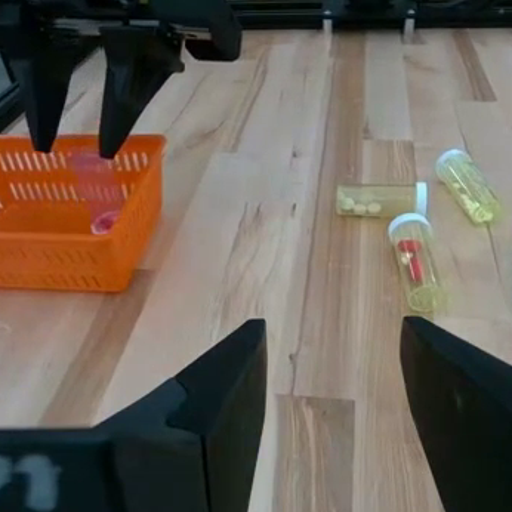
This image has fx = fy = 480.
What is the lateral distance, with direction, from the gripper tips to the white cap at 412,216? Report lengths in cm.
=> Looks like 6.4 centimeters right.
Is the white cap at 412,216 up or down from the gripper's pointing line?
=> It's down in the gripper's frame.
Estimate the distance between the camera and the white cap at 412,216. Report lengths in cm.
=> Depth: 30.7 centimeters.
